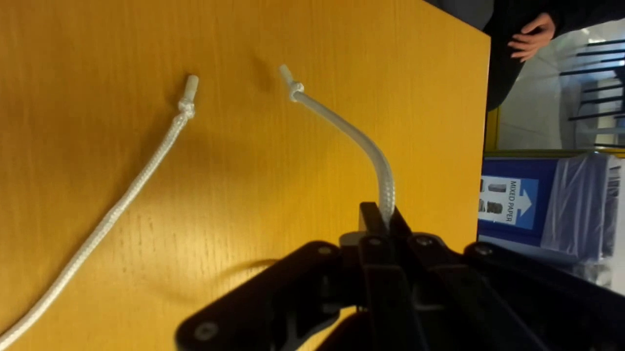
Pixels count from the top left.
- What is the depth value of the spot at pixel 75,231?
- 20 centimetres.
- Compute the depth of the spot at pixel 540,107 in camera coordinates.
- 287 centimetres.
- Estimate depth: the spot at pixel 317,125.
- 29 centimetres.
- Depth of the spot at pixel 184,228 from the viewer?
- 23 centimetres.
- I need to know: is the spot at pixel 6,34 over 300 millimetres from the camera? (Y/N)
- N.
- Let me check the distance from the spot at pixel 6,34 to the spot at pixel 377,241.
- 20 centimetres.
